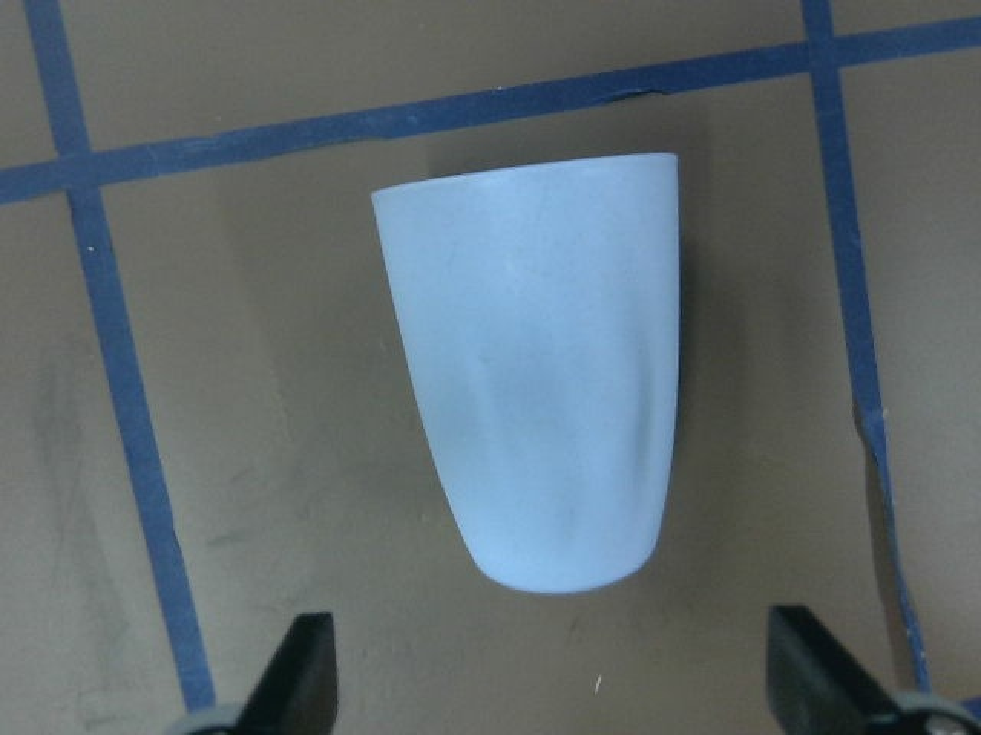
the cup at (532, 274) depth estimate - 15.9 centimeters
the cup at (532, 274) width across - 6.7 centimeters
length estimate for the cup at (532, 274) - 10.3 centimeters
